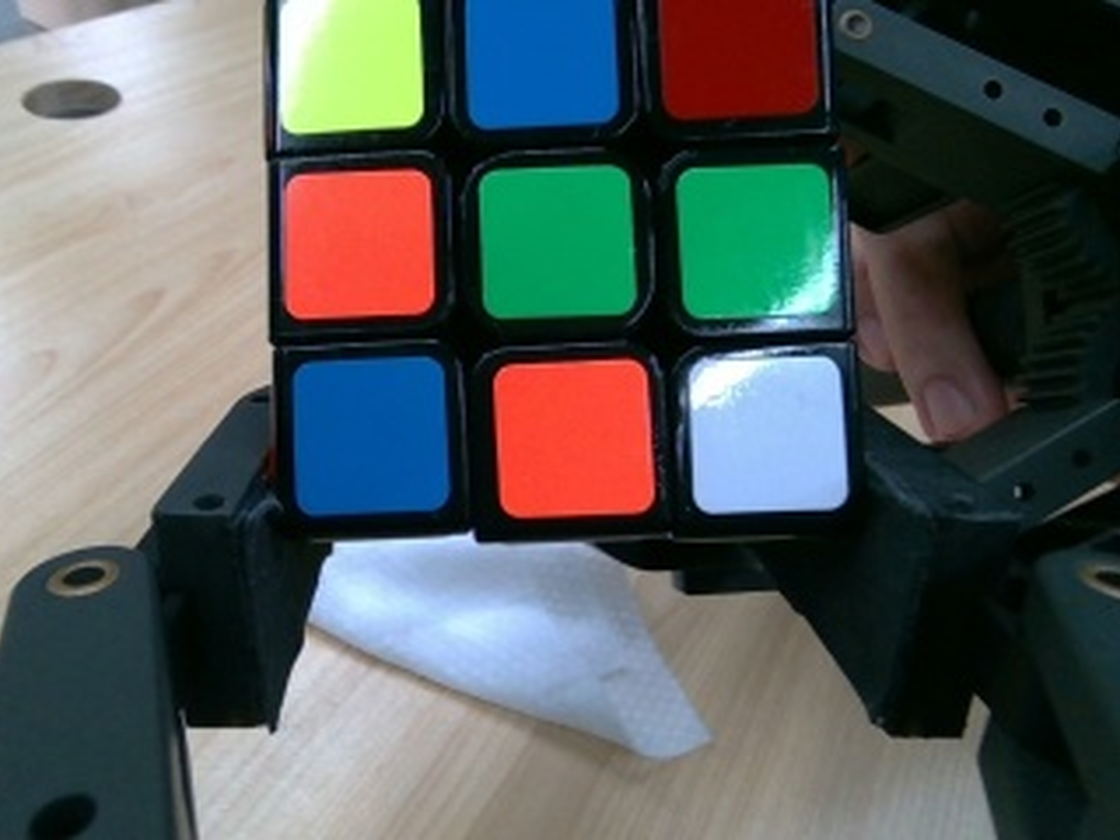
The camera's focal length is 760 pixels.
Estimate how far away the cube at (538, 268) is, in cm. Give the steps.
Actual span ≈ 5.6 cm
Endpoints: (272, 272), (846, 264)
Apparent span = sqrt((846 - 272)^2 + (272 - 264)^2) = 574 px
Depth = focal length * actual span / apparent span = 760 * 5.6 / 574 = 7.4 cm
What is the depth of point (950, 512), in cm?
6.6
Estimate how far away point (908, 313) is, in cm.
15.7
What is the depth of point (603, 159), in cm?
7.4
